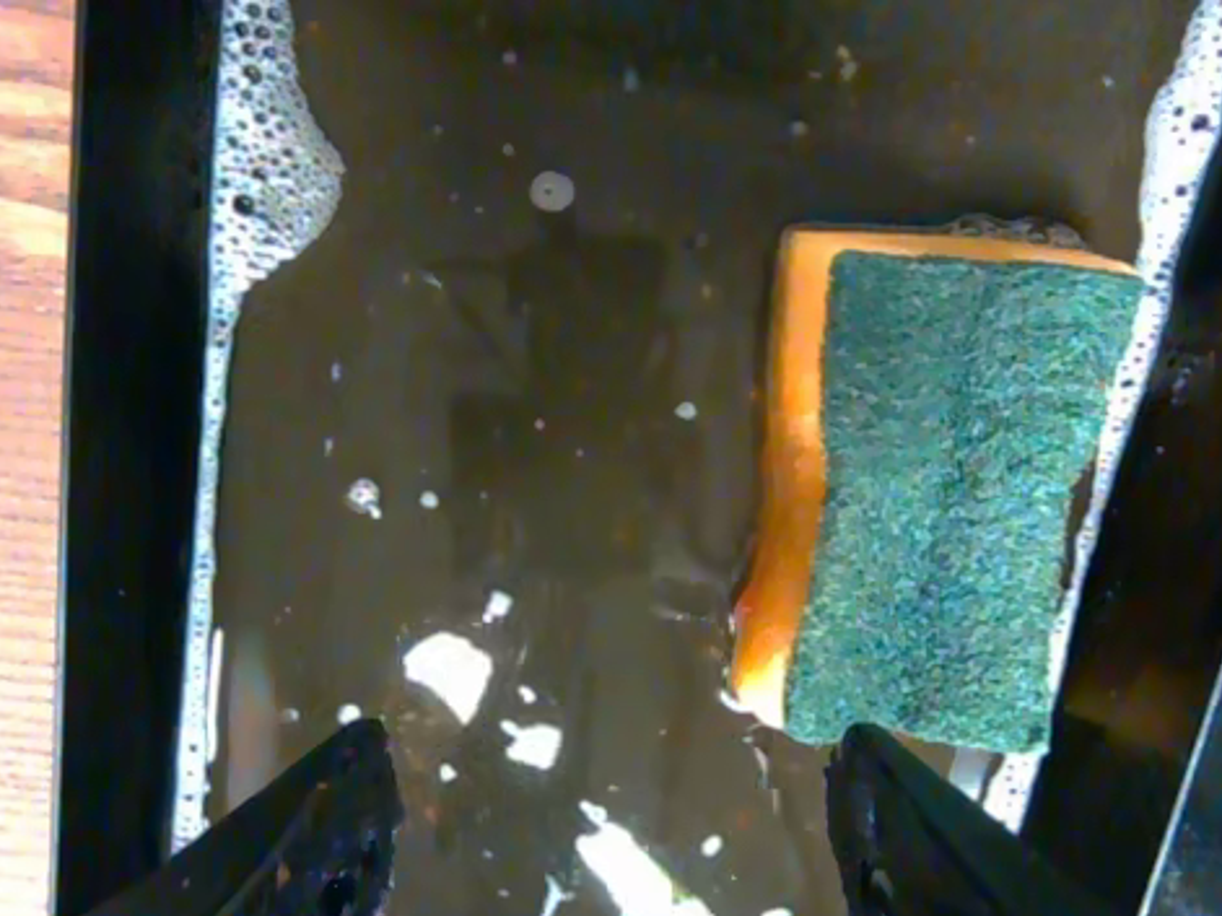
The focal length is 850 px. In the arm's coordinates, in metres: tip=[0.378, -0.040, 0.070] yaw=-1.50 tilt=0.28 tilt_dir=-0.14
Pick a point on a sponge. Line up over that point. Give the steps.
Sponge: pixel (950, 336)
Going straight down, the gripper lands at: (587, 573)
Offset right in the picture ≈ 0.057 m
Offset up in the picture ≈ 0.047 m
Picture right, in the arm's axes = (cos(yaw), sin(yaw)) = (cos(-1.50), sin(-1.50)) = (0.071, -0.997)
Picture up, in the arm's axes = (-sin(yaw), cos(yaw)) = (0.997, 0.071)
Move = offset right × picture right + offset up × picture up = 0.057 × (0.071, -0.997) + 0.047 × (0.997, 0.071) = (0.051, -0.053) m
New position = tip + move = (0.378, -0.040) + (0.051, -0.053) = (0.429, -0.093) m
Distance to move = √(0.051² + (-0.053)²) = 0.074 m
Lined up before the move (within 0.02 m)? 0.074 ≥ 0.02, so no
